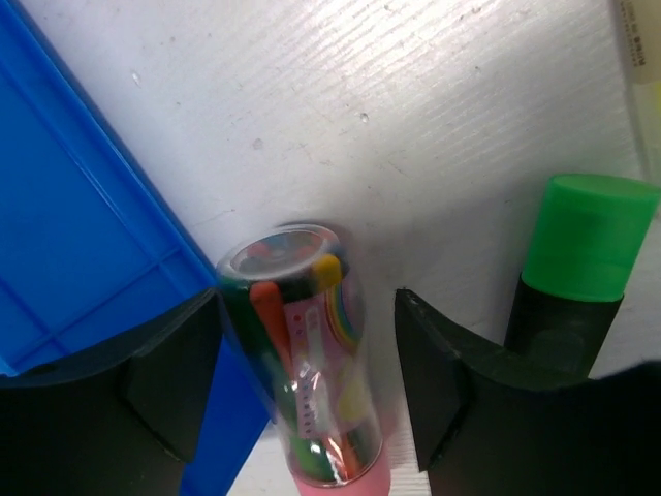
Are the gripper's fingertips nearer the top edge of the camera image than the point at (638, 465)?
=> Yes
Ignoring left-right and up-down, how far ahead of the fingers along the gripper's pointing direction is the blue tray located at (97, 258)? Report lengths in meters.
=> About 0.006 m
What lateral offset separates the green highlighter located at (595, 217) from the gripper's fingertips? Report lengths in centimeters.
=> 7.6 cm right
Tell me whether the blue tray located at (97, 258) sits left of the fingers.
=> Yes
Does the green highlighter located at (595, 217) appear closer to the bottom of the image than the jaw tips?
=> No
